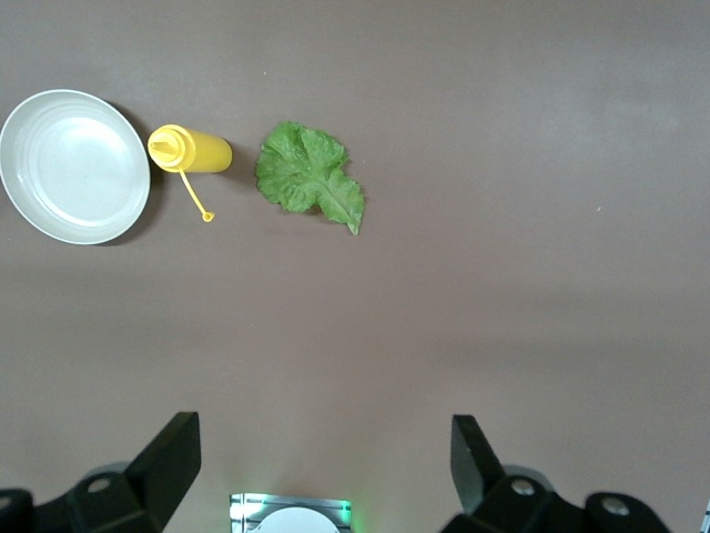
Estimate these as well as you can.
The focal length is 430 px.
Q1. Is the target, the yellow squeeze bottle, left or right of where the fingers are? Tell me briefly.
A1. Should be left.

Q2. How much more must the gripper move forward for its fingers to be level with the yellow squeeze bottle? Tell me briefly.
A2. Estimated 11.3 inches.

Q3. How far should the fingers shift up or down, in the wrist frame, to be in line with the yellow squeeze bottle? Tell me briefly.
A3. You need 5.8 inches up.

